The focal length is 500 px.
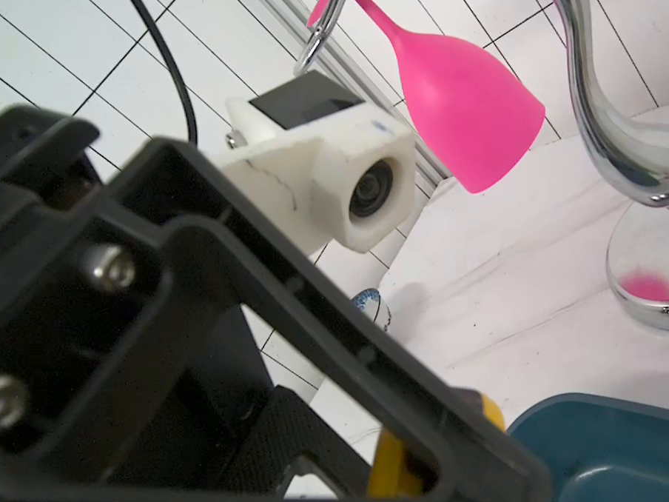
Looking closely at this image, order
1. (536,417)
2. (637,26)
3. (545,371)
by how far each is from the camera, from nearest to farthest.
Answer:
(536,417) → (545,371) → (637,26)

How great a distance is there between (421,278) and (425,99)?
1.183 ft

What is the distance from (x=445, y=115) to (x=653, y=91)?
0.28m

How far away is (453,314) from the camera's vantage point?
57.2 centimetres

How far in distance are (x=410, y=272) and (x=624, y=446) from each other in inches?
19.31

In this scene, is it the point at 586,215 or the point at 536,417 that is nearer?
the point at 536,417

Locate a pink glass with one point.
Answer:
(462, 100)

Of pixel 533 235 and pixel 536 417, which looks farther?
pixel 533 235

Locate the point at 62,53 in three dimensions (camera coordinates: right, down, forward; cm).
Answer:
(-31.5, -21.4, 69.9)

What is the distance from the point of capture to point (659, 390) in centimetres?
29.7

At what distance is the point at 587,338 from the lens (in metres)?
0.38

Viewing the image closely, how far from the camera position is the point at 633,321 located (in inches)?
13.74

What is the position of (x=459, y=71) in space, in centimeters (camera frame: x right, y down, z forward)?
(9.4, -12.1, 36.9)

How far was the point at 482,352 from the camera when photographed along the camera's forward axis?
48.3 cm

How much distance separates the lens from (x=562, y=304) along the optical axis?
1.406 ft

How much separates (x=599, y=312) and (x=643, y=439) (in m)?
0.15

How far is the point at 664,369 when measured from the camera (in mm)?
302

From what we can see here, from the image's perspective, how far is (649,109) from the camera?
503mm
